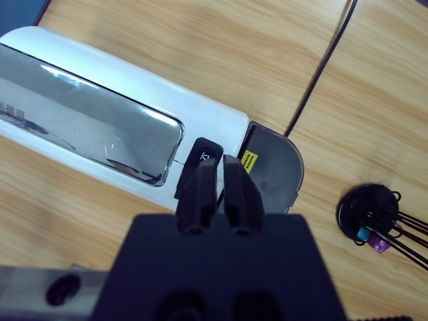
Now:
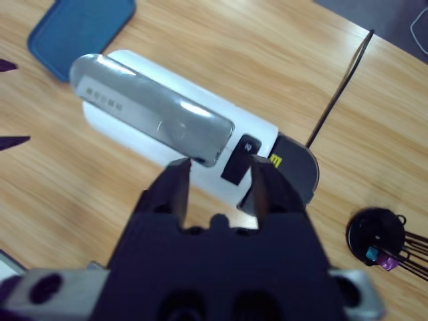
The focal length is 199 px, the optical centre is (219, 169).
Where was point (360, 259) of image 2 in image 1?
[351, 238]
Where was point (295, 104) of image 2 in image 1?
[278, 71]
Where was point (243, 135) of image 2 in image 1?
[197, 139]
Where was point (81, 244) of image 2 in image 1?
[58, 248]
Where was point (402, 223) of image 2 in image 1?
[397, 199]
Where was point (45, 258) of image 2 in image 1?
[25, 265]
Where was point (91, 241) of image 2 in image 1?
[67, 245]
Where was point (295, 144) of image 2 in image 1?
[272, 134]
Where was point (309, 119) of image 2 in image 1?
[295, 88]
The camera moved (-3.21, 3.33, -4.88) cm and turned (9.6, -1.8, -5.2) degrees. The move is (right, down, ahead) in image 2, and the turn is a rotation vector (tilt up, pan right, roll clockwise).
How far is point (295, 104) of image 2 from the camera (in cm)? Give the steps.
Same point in image 1: (278, 71)
Lens distortion: small
With the camera's turn undone = (278, 71) rotated by (-9.6, 1.8, 5.2) degrees = (288, 114)
Disparity in y = 114 − 104 = 10 px
Pixels from centre = 114 − 169 = -55 px
Depth = (focal length × move down − pixels from centre × move ahead) / disparity = (199 × 3.33 − (-55) × (-4.88)) / 10 = (662.67 − 268.4) / 10 = 394.27 / 10 = 39.4 cm
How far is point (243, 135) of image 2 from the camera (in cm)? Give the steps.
Same point in image 1: (197, 139)
Lens distortion: small
With the camera's turn undone = (197, 139) rotated by (-9.6, 1.8, 5.2) degrees = (205, 171)
Disparity in x = 205 − 243 = -38 px
Pixels from centre = 205 − 219 = -14 px
Depth = (focal length × move right − pixels from centre × move ahead) / disparity = (199 × (-3.21) − (-14) × (-4.88)) / (-38) = (-638.79 − 68.32) / (-38) = -707.11 / (-38) = 18.6 cm
